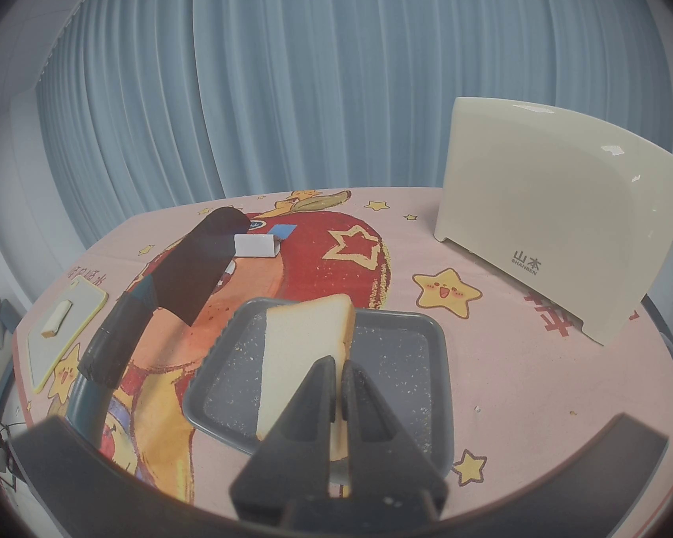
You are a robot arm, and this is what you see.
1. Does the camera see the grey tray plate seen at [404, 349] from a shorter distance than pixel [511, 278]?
yes
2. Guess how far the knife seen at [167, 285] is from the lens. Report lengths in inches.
5.4 in
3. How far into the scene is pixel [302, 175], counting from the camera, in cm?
88.6 cm
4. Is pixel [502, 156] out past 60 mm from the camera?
yes
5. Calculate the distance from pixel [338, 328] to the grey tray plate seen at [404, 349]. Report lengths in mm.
60 mm
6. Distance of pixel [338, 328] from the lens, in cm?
9.8 cm
